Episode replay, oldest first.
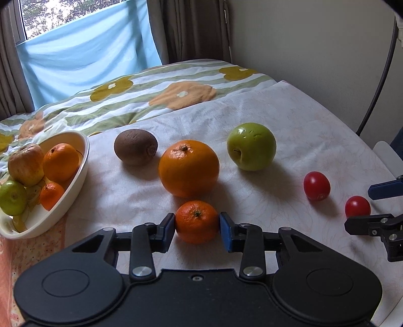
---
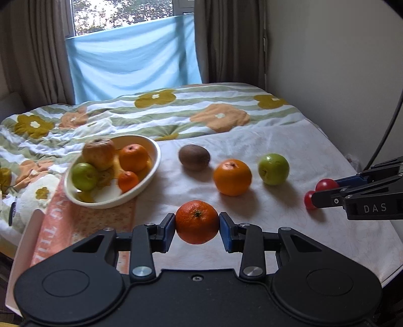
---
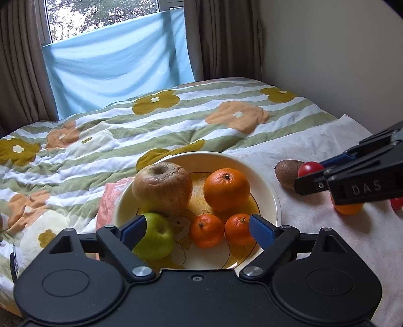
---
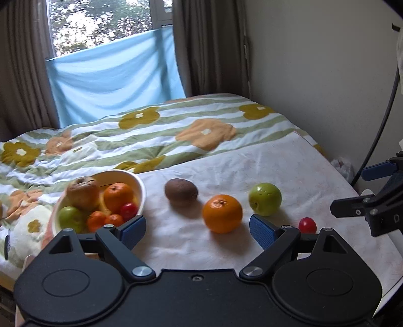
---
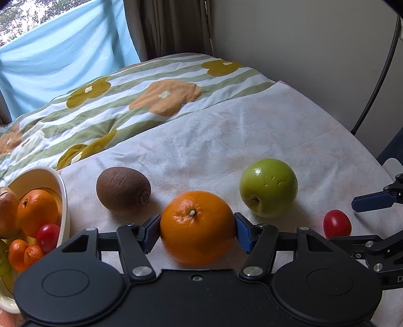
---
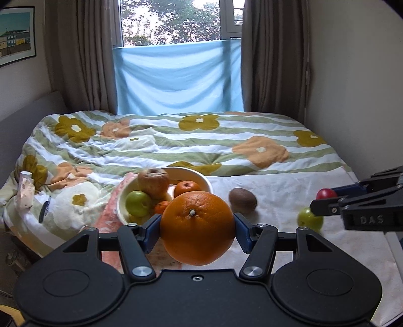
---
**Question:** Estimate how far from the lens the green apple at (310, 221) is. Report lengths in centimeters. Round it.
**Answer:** 29 centimetres

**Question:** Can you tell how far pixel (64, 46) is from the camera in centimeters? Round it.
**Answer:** 101 centimetres

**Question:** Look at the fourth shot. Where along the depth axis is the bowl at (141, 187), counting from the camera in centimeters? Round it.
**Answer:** 32 centimetres

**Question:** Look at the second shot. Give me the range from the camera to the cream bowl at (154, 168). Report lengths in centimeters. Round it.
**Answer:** 30 centimetres

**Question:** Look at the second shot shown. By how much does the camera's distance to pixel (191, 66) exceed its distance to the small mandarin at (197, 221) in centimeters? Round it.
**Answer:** 130 centimetres

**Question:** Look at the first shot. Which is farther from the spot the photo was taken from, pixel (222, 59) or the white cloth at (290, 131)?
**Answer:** pixel (222, 59)

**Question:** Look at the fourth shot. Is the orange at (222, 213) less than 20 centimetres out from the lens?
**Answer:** no

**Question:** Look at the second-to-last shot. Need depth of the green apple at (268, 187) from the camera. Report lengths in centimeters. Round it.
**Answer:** 14 centimetres

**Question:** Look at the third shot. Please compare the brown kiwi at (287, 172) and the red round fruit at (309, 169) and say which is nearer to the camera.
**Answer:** the red round fruit

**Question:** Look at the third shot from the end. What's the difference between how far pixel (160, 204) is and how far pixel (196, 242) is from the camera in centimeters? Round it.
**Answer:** 6 centimetres

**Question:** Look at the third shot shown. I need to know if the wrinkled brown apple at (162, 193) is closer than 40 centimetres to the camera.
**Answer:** yes

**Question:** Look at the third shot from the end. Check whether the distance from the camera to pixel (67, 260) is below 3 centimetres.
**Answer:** no

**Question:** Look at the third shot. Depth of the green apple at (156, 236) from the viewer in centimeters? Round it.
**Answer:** 17 centimetres

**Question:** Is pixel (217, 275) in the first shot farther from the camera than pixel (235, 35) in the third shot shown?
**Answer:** no

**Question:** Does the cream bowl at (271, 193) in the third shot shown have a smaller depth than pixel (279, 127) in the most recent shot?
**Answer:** yes

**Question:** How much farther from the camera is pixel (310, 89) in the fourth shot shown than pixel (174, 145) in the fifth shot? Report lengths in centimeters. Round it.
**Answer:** 58 centimetres

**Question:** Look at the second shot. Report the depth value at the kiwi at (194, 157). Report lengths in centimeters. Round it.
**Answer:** 33 centimetres

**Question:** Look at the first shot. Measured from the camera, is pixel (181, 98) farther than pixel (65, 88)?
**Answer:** no

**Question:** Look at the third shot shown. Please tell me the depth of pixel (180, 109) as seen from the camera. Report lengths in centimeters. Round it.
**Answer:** 87 centimetres

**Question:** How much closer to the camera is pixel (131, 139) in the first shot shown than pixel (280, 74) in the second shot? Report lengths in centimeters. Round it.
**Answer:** 93 centimetres

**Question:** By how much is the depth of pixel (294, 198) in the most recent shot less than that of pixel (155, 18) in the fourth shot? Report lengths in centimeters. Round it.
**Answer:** 69 centimetres

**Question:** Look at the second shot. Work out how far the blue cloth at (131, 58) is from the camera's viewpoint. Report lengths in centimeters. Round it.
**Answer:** 126 centimetres

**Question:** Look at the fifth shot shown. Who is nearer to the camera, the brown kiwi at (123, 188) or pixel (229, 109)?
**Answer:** the brown kiwi at (123, 188)

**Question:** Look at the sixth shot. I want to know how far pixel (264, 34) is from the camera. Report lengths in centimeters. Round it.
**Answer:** 106 centimetres

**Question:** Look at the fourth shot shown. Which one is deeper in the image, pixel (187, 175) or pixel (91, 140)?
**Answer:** pixel (91, 140)

